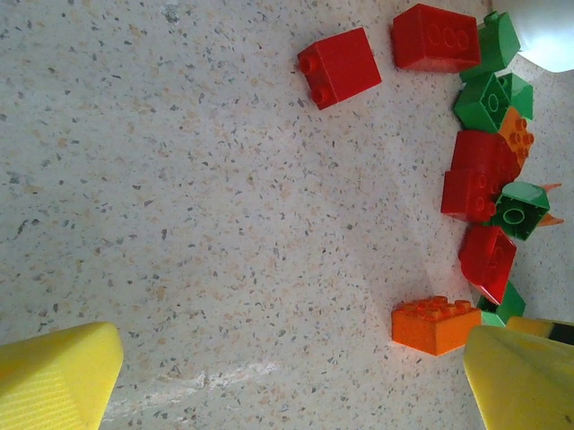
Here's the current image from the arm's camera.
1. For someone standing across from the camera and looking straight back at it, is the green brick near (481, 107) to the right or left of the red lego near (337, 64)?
left
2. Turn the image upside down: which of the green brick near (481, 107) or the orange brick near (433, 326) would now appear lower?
the green brick
